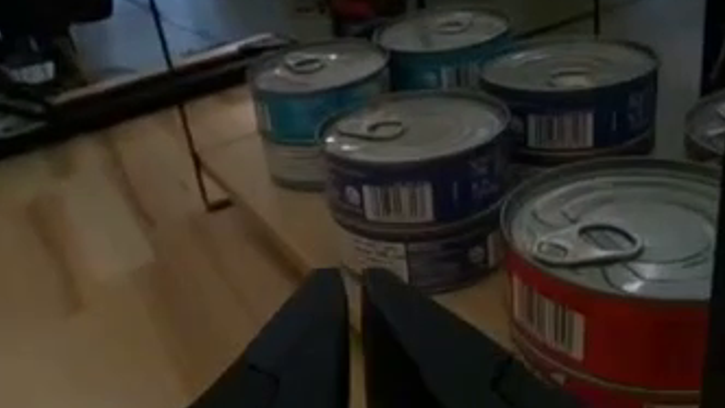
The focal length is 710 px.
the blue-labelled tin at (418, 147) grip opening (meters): 0.08
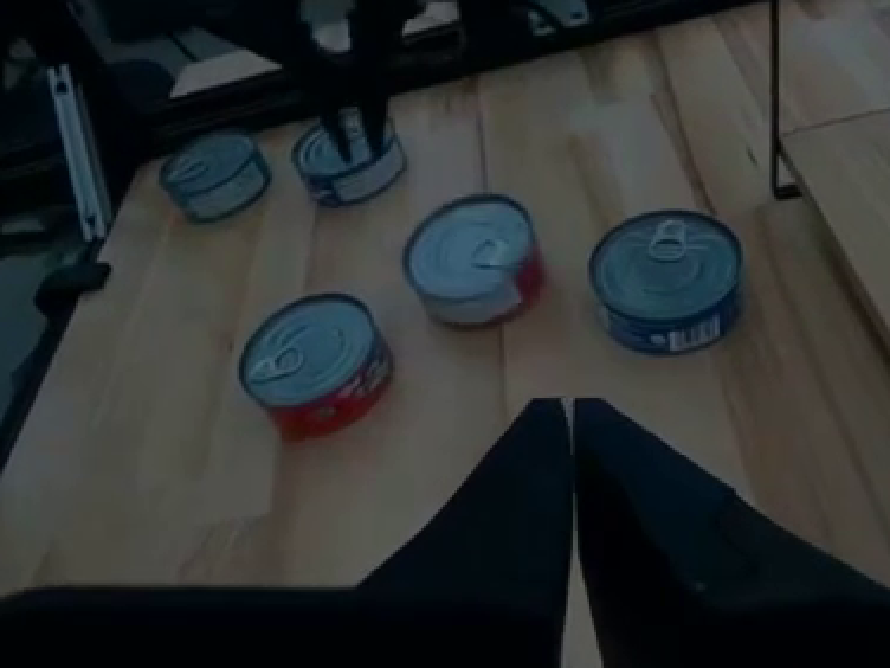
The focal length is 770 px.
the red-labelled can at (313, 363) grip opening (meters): 0.08
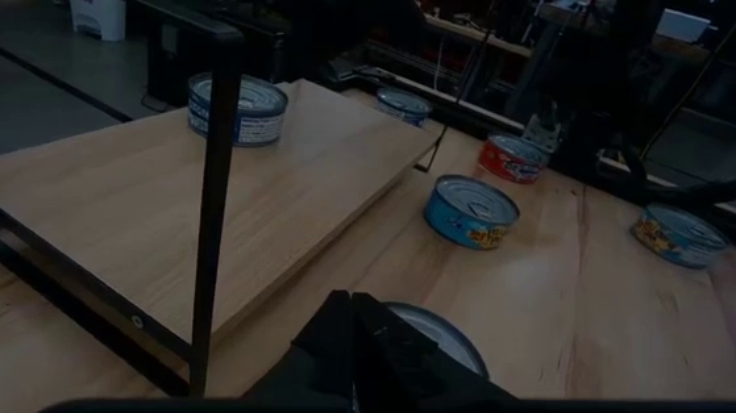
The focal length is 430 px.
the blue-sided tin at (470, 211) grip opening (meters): 0.07
